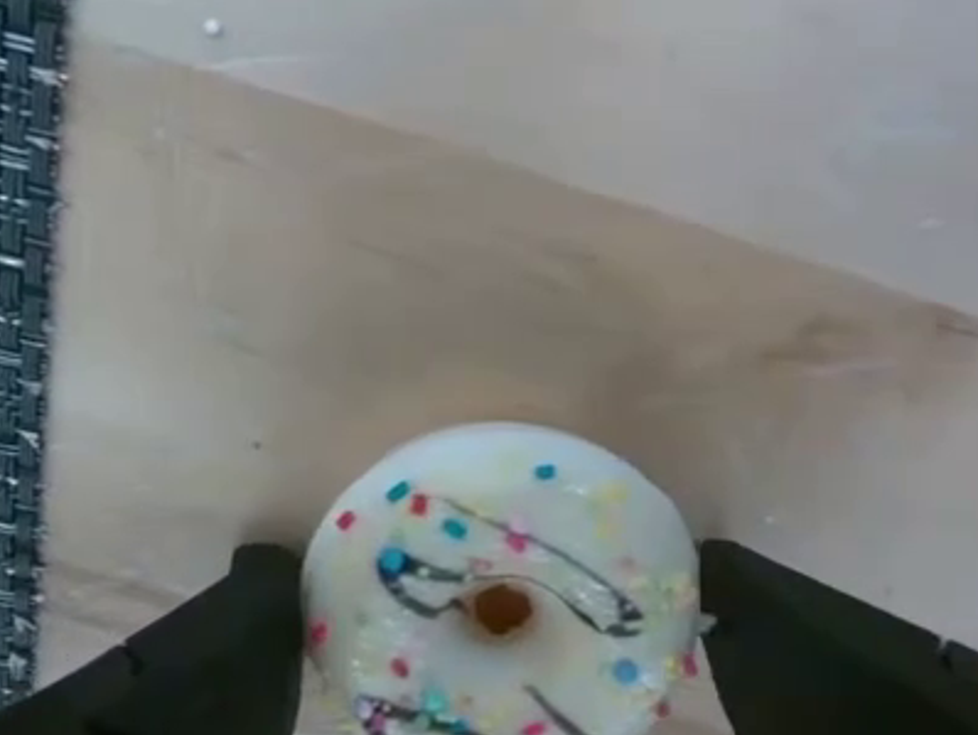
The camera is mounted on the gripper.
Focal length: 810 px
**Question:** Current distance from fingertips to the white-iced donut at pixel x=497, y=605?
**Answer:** About 1.7 cm.

